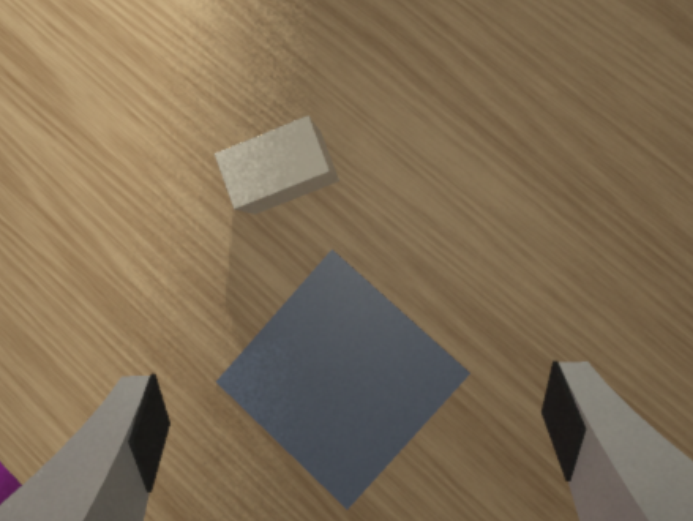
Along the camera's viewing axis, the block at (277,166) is 31.4cm out.
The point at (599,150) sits 33.7cm from the camera.
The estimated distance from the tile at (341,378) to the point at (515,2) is 24.5cm.
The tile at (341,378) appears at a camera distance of 35.3cm.
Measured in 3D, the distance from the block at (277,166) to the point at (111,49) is 15.4cm.
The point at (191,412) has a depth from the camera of 36.6cm.
